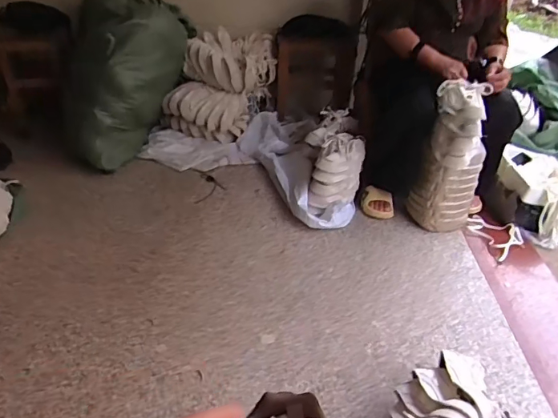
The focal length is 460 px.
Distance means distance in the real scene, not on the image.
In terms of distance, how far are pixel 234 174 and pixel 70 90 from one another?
28.15 inches

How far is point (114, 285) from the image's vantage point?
121.4 cm

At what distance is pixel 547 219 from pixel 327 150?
0.767m

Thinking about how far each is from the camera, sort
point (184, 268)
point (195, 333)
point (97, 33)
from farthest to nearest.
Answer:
point (97, 33) → point (184, 268) → point (195, 333)

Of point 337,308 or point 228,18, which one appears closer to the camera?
point 337,308

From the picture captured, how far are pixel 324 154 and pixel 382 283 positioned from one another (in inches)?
18.41

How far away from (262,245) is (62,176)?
0.824 m

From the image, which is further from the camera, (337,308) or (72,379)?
(337,308)

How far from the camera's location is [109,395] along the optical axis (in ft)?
3.149

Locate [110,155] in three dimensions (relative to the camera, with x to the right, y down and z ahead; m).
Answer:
(-0.605, -0.191, 1.659)

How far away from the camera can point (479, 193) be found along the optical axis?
5.080 feet

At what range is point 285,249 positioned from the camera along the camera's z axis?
138.6 centimetres

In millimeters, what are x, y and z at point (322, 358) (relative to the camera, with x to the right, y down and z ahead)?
(101, 347, 1075)

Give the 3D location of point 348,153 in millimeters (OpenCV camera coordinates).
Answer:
(227, -183, 1518)

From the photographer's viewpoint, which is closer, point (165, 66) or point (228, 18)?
point (165, 66)

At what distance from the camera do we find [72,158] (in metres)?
1.782

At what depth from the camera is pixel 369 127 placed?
66.05 inches

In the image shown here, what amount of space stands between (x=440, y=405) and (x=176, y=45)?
1.511 metres

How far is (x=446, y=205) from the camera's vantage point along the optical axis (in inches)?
58.64

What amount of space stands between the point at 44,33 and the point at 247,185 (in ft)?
3.919

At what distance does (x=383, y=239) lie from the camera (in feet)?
4.820

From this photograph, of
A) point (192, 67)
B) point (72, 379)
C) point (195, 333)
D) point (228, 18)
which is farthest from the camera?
point (228, 18)

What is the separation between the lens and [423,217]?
1.521 meters
